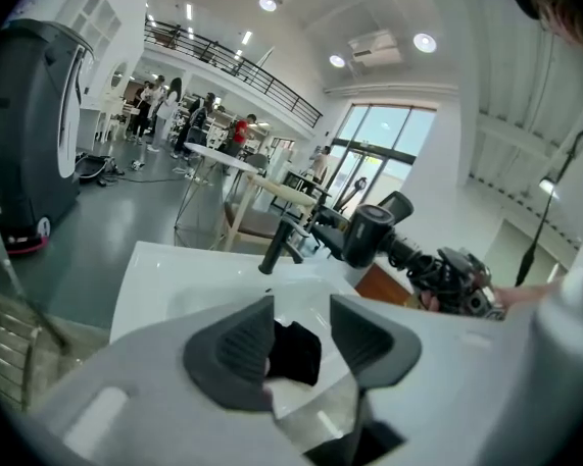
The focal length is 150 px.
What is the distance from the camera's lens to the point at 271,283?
1.503 ft

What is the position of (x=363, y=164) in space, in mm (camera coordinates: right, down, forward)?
(2338, -2196, 4401)

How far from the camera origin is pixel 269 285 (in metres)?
0.453

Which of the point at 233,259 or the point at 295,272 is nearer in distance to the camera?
the point at 233,259

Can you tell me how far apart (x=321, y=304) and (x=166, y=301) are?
0.500 m

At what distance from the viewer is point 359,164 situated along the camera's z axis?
4.502 m

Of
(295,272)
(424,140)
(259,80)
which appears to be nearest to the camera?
(295,272)

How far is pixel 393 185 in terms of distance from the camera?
12.004ft

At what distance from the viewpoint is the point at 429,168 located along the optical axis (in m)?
2.668

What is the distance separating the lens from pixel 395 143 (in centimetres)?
354.4

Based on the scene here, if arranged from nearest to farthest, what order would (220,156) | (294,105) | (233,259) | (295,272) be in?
(233,259)
(295,272)
(220,156)
(294,105)

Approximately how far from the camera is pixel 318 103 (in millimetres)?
4999

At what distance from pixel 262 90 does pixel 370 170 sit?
449.5 cm

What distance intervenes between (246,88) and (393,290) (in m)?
5.987

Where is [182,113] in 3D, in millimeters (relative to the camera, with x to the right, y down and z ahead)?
(-2949, -3109, 2936)

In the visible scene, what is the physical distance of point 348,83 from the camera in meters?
4.013

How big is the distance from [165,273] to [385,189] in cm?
478.6

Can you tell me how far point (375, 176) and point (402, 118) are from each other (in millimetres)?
2143

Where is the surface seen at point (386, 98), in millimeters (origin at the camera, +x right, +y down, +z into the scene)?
(3033, -4295, 3391)

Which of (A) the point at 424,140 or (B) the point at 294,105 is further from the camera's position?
(B) the point at 294,105

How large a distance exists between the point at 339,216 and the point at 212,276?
3.048 ft

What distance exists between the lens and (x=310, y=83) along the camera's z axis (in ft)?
14.030

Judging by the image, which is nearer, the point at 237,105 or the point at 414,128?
the point at 414,128
